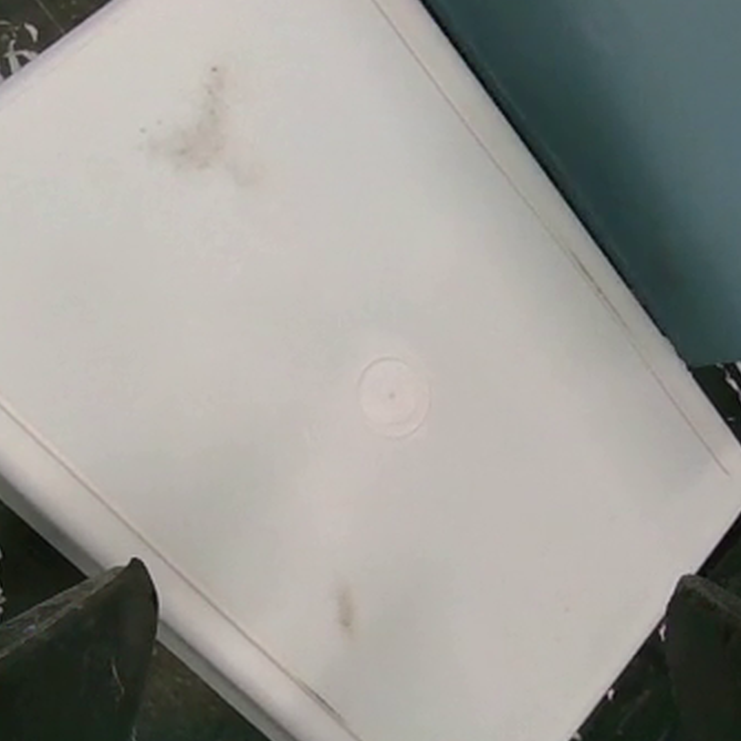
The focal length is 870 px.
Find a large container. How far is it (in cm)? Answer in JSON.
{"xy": [237, 290], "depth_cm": 24.9}
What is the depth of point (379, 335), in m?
0.268
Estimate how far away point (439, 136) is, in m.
0.274
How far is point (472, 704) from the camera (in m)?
0.283
